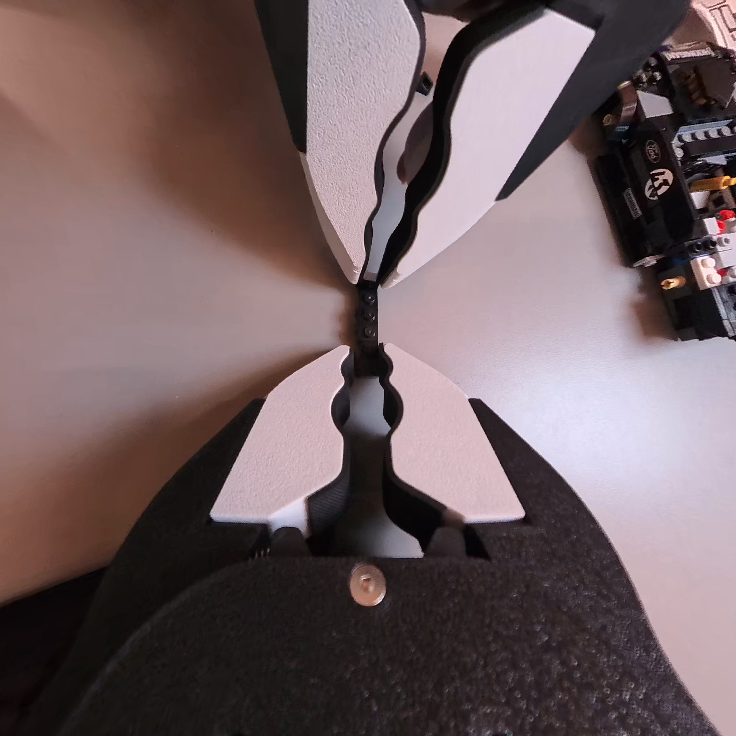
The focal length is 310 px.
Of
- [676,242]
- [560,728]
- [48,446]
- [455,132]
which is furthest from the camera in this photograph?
[676,242]

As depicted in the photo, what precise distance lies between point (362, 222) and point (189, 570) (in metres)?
0.108

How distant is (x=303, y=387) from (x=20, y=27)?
237 mm

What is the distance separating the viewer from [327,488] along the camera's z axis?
0.225 feet

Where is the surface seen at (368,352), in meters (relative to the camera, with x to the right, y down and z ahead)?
(0.000, -0.007, 0.142)

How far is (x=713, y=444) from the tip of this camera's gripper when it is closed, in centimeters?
18.8

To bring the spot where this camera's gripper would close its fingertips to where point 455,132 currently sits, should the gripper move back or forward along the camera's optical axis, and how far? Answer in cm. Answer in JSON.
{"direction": "back", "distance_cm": 5.7}

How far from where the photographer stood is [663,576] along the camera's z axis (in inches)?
5.85

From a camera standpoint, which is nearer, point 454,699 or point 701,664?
point 454,699

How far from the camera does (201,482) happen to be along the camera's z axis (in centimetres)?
7.0

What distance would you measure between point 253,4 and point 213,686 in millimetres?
275

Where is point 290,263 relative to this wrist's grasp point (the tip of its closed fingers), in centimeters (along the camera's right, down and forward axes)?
(-3.8, -4.3, 0.7)

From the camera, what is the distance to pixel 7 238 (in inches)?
5.47

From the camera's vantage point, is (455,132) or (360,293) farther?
(360,293)

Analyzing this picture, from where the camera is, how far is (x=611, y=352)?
6.40 inches

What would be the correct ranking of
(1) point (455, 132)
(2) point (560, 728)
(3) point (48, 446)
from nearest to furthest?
(2) point (560, 728) → (1) point (455, 132) → (3) point (48, 446)

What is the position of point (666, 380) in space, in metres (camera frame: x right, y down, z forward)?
(0.158, 0.007, 0.163)

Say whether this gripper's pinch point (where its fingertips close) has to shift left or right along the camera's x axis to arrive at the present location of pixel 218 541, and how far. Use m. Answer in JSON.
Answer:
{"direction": "left", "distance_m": 0.028}

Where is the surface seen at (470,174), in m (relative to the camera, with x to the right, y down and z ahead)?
(0.032, -0.060, 0.096)

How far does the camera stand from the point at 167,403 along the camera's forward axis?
0.449 ft

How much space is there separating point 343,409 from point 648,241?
0.608 ft

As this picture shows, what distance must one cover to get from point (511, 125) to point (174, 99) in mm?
170

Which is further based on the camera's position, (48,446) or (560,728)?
(48,446)

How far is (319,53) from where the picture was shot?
75 millimetres

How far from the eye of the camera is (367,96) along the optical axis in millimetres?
81

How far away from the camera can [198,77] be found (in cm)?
16.0

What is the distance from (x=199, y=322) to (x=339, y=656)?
139mm
